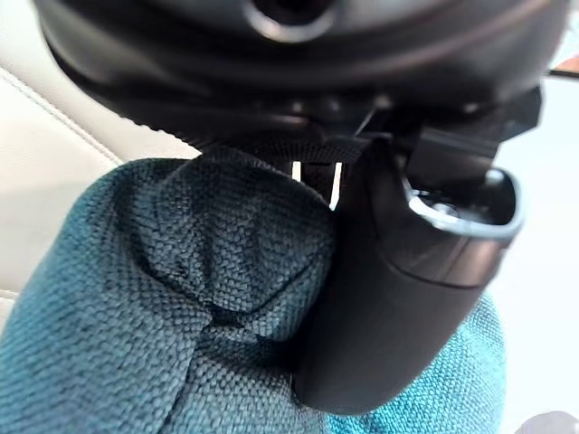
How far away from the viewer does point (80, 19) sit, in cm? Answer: 3.8cm.
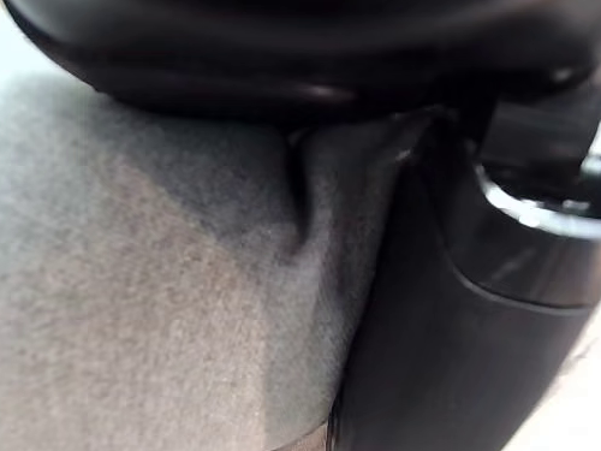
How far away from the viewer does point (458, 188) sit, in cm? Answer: 4.9cm.
